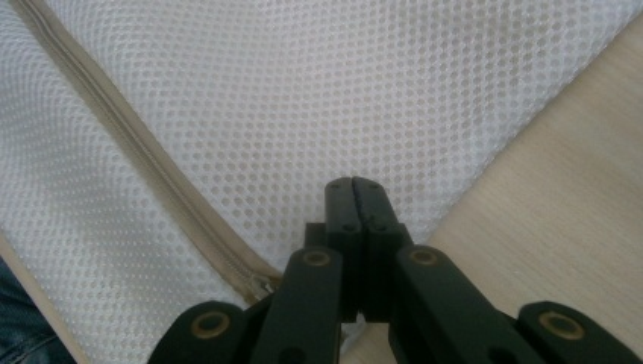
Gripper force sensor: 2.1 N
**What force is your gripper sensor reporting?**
My gripper force sensor is reporting 2.1 N.

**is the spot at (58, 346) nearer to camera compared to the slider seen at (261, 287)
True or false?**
false

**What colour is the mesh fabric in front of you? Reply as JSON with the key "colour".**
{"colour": "white"}

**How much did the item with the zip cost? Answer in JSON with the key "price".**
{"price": "can't tell from the photo"}

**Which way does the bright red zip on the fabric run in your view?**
The zip is beige rather than bright red, and it runs diagonally from the upper left down towards your gripper.

